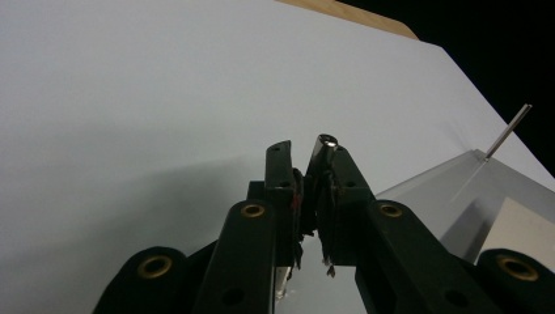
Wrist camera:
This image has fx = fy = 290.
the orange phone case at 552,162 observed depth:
Not found
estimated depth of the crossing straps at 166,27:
Can't see any crossing straps
